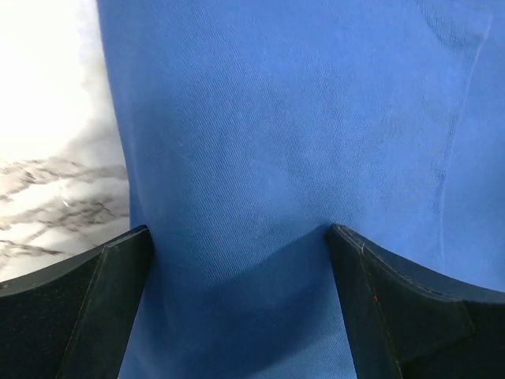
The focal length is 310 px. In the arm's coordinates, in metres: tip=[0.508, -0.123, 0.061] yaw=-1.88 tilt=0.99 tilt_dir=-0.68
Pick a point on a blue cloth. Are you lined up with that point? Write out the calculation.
Blue cloth: pixel (276, 121)
Going straight down, the gripper lands at: (240, 232)
Offset right in the image: about 0.001 m
Offset up in the image: about 0.046 m
Image right, in the arm's axes = (cos(yaw), sin(yaw)) = (cos(-1.88), sin(-1.88)) = (-0.304, -0.953)
Image up, in the arm's axes = (-sin(yaw), cos(yaw)) = (0.953, -0.304)
Move = offset right * image right + offset up * image up = 0.001 * (-0.304, -0.953) + 0.046 * (0.953, -0.304) = (0.044, -0.015) m
Goal = tip + move = (0.508, -0.123) + (0.044, -0.015) = (0.552, -0.138) m
Length of the move = sqrt(0.044^2 + (-0.015)^2) = 0.046 m
Lined up (within 0.02 m)? 0.046 >= 0.02, so no
